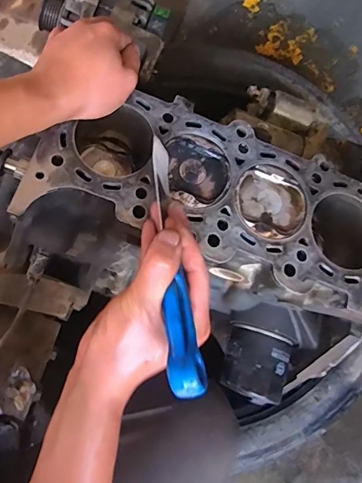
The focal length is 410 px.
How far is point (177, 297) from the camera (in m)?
0.300
